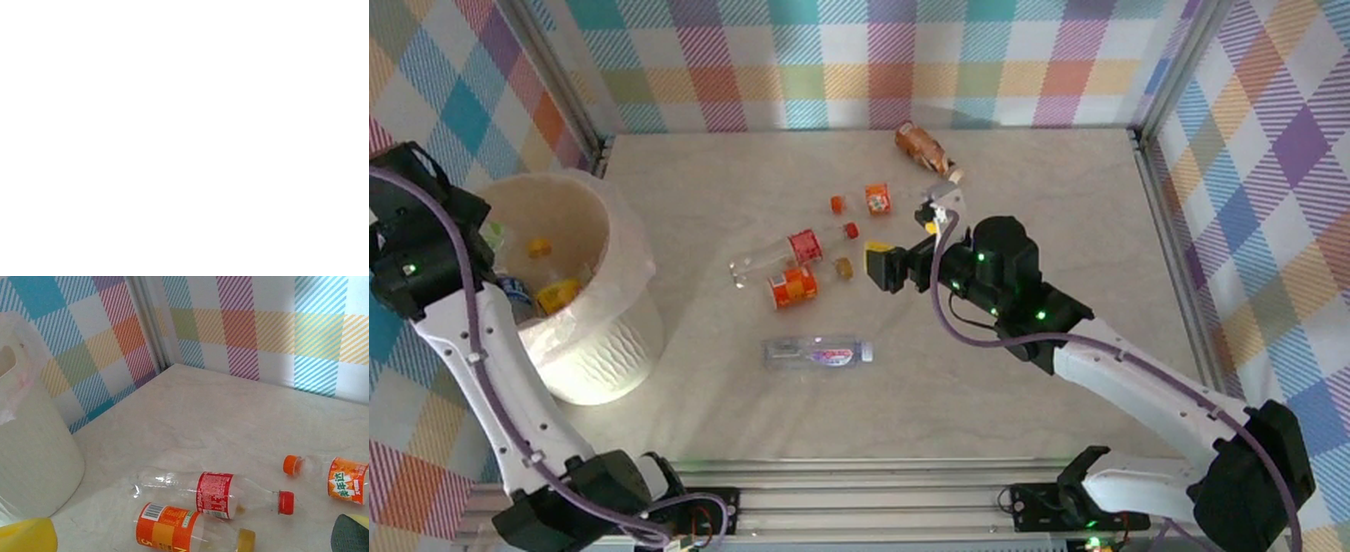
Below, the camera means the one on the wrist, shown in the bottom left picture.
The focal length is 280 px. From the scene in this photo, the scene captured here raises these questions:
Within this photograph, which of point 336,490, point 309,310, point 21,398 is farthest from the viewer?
point 309,310

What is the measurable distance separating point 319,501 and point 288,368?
0.311m

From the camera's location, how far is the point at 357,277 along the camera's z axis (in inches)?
16.82

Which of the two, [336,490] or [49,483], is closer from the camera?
[336,490]

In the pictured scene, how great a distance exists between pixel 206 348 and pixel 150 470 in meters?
0.407

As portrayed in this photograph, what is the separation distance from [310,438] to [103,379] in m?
0.550

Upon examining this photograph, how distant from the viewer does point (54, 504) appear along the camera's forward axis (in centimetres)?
48.1

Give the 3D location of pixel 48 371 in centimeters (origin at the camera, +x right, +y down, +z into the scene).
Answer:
(-32.1, -10.1, 66.7)

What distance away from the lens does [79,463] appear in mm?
540

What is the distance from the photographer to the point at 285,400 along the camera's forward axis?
58.6cm

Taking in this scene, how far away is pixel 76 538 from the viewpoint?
43.3cm

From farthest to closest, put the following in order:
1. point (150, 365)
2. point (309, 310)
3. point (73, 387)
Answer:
point (150, 365) → point (73, 387) → point (309, 310)

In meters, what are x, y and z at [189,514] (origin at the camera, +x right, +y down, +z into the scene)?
(0.007, 0.130, 0.354)

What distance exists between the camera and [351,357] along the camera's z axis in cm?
49.6

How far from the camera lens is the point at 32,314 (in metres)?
0.614

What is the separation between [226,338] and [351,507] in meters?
0.452

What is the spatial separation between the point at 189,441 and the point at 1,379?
1.073 ft

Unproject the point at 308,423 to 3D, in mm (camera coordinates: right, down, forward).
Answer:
(231, 18, 514)

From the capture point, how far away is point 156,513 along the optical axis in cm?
36.1

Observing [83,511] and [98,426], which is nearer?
[83,511]

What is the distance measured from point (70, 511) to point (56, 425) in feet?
0.498

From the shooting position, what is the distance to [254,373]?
2.201 ft

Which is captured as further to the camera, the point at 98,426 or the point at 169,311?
the point at 169,311
